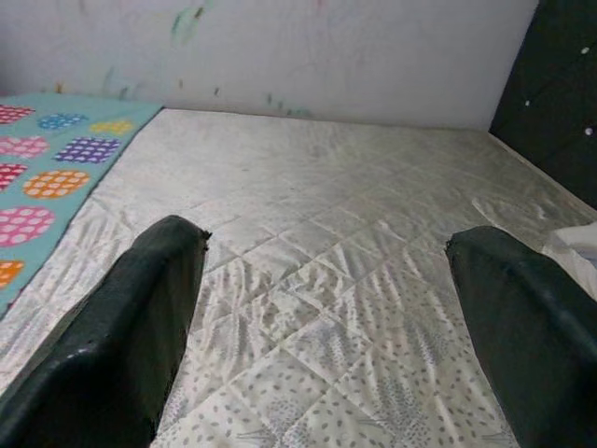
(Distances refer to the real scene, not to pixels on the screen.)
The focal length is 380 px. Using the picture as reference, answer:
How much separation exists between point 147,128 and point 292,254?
68.4 cm

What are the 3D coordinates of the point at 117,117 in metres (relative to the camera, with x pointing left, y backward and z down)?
(0.551, -1.146, -0.308)

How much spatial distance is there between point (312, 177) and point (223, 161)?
0.24 meters

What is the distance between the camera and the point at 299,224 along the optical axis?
78.5 cm

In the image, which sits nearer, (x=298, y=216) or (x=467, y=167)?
(x=298, y=216)

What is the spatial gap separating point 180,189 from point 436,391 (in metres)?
0.64

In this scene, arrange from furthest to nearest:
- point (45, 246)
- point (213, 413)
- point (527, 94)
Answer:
point (527, 94) → point (45, 246) → point (213, 413)

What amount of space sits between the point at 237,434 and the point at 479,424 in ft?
0.97

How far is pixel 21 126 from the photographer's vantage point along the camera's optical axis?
101.9cm

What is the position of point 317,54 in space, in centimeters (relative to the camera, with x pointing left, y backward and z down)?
(-6.2, -124.7, -54.1)

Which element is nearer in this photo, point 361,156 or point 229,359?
point 229,359

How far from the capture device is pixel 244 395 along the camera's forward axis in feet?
1.53

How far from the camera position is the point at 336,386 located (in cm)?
48.7

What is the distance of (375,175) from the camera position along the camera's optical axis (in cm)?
101.1

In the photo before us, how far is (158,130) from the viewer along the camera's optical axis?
3.640 ft

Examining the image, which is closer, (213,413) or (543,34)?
(213,413)

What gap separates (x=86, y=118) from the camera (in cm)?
111.2

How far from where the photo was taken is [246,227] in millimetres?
760

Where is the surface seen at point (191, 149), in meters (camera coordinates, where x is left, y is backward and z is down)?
(0.290, -1.027, -0.187)

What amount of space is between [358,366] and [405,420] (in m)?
0.09

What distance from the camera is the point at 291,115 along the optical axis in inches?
52.99

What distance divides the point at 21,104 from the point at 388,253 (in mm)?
1149

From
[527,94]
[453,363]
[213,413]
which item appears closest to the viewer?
[213,413]
